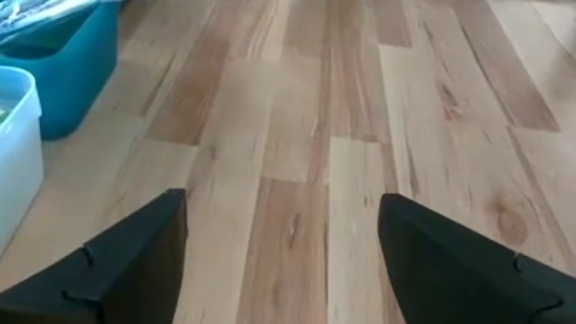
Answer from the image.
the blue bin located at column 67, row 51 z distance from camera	27 cm
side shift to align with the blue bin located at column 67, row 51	Left: 11 cm
